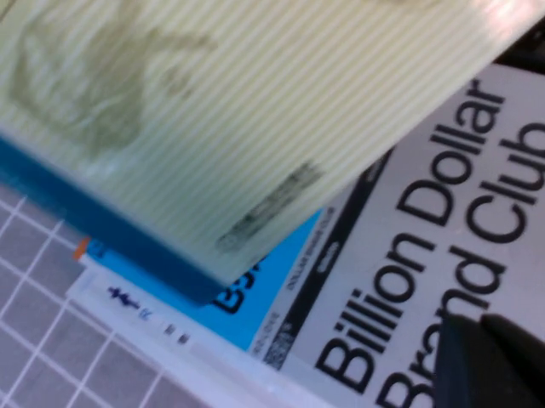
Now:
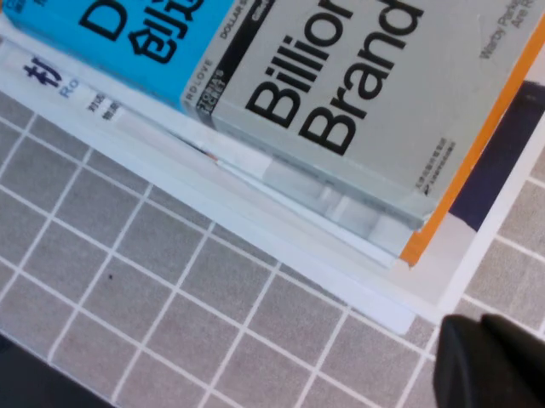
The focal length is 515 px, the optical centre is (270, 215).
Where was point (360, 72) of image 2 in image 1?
[440, 334]
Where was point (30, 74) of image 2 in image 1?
[113, 295]
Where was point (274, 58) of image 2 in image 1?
[343, 312]
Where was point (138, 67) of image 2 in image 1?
[207, 316]
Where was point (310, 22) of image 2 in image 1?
[379, 275]
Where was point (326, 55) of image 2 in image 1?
[400, 312]
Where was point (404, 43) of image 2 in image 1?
[487, 303]
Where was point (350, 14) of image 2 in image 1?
[422, 267]
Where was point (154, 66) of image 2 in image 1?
[223, 316]
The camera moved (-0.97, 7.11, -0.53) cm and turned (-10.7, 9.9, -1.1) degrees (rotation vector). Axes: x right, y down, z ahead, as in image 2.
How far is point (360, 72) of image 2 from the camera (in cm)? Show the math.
Match in image 1: (440, 334)
Lens distortion: small
With the camera's turn undone = (440, 334) rotated by (10.7, -9.9, 1.1) degrees = (341, 235)
Shift in y = 235 - 72 = 163 px
Pixels from centre = 235 - 215 = 20 px
Depth = (focal length × move down - pixels from centre × move ahead) / shift = (515 × 7.11 - 20 × (-0.53)) / 163 = (3661.65 - (-10.6)) / 163 = 3672.25 / 163 = 22.5 cm
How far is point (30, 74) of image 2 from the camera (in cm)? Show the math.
Match in image 1: (113, 295)
Lens distortion: small
With the camera's turn undone = (113, 295) rotated by (10.7, -9.9, 1.1) degrees = (11, 196)
Shift in y = 196 - 74 = 122 px
Pixels from centre = 196 - 215 = -19 px
Depth = (focal length × move down - pixels from centre × move ahead) / shift = (515 × 7.11 - (-19) × (-0.53)) / 122 = (3661.65 - 10.07) / 122 = 3651.58 / 122 = 29.9 cm
